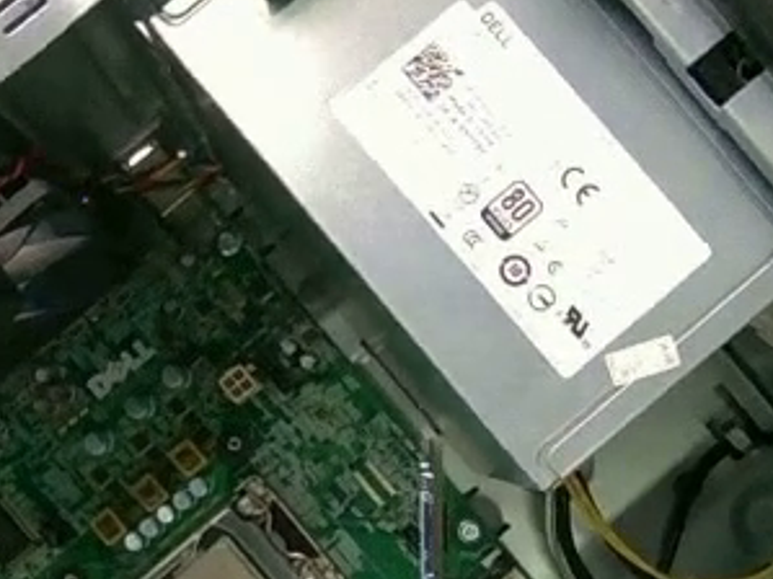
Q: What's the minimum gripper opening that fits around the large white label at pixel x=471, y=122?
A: around 4.2 cm
